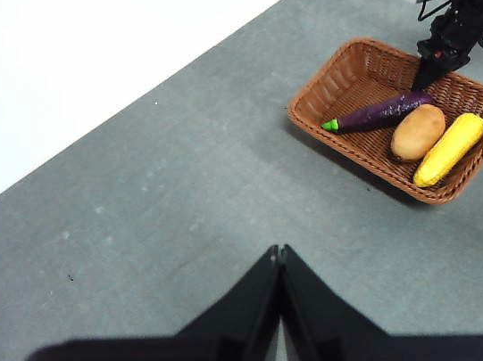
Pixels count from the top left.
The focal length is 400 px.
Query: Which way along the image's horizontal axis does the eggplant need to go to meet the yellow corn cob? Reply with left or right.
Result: Right
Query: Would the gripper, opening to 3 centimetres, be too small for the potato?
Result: Yes
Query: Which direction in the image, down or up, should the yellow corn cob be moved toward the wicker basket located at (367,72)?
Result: Up
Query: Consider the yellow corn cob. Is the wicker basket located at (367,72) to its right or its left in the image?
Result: Left
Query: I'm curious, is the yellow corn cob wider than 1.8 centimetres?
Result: Yes
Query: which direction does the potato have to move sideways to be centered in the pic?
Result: Left
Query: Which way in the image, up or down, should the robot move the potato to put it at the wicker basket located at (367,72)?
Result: Up
